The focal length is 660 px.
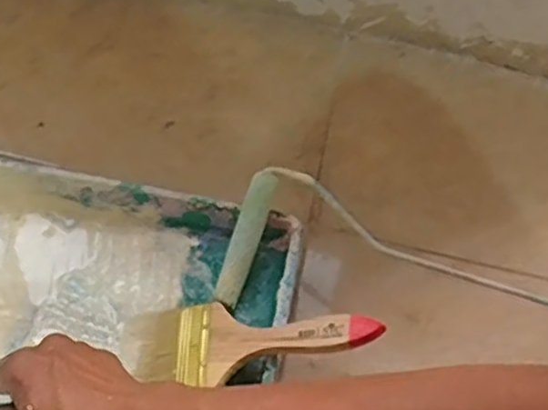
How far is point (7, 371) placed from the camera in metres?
0.372

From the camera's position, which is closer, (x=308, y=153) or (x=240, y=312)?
(x=240, y=312)

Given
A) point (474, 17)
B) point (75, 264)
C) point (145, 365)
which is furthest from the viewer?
point (474, 17)

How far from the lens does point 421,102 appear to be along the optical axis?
2.208 ft

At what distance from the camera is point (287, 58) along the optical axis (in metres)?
0.686

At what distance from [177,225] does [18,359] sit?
193mm

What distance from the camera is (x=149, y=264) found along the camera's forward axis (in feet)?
1.713

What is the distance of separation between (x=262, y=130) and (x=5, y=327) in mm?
294

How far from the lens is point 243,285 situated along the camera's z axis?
1.625 ft

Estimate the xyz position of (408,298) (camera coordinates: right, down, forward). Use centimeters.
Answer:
(11.4, 8.0, 56.9)

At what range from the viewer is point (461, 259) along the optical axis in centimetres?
59.6

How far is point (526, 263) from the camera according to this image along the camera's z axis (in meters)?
0.604

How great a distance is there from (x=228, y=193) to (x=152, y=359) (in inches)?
8.02

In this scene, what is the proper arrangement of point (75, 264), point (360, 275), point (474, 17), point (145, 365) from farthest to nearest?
1. point (474, 17)
2. point (360, 275)
3. point (75, 264)
4. point (145, 365)

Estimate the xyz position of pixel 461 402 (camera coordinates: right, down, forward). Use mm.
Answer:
(83, 88, 301)

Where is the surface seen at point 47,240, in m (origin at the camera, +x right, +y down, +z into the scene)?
(-0.185, 0.029, 0.528)

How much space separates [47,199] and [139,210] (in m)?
0.078

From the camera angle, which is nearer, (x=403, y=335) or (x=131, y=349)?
(x=131, y=349)

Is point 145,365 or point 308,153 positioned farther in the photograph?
point 308,153

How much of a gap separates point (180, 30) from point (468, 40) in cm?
30.2

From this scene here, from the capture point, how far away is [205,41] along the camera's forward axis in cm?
69.3

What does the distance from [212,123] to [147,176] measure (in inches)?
3.25

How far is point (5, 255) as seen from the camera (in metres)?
0.523
